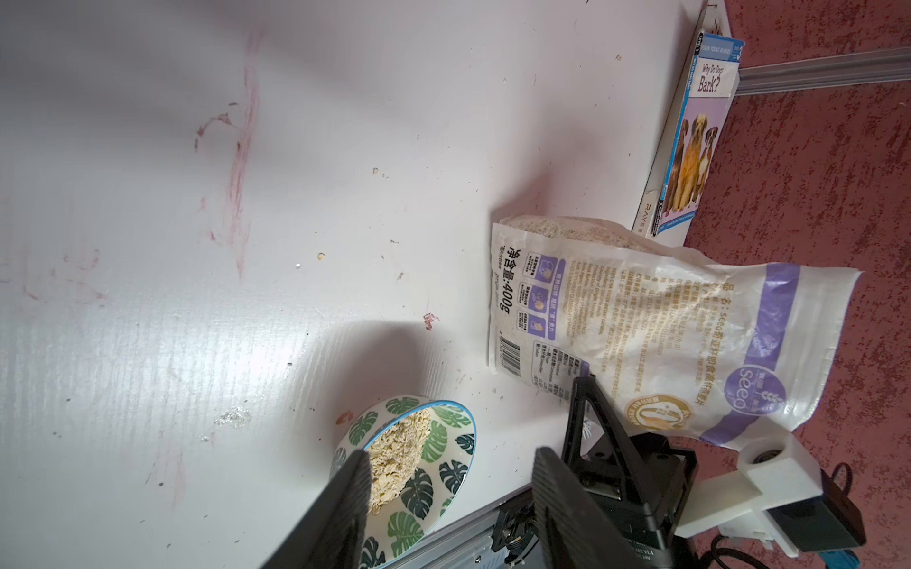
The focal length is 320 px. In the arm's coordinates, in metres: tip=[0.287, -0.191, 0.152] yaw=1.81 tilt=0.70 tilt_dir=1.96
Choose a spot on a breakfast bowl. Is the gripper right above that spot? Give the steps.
Breakfast bowl: at (446, 429)
Spot straight below the gripper: (306, 302)
Gap right in the image ≈ 0.082 m
Gap up in the image ≈ -0.121 m
Image right, in the arm's axes = (cos(yaw), sin(yaw)) = (cos(1.81), sin(1.81)) = (-0.237, 0.972)
Image up, in the arm's axes = (-sin(yaw), cos(yaw)) = (-0.972, -0.237)
Move = gap right × image right + gap up × image up = 0.082 × (-0.237, 0.972) + (-0.121) × (-0.972, -0.237) = (0.098, 0.108) m
Goal = tip + move = (0.287, -0.191) + (0.098, 0.108) = (0.385, -0.083) m
Length of the move = √(0.098² + 0.108²) = 0.146 m
Lined up (within 0.02 m)? 0.146 ≥ 0.02, so no
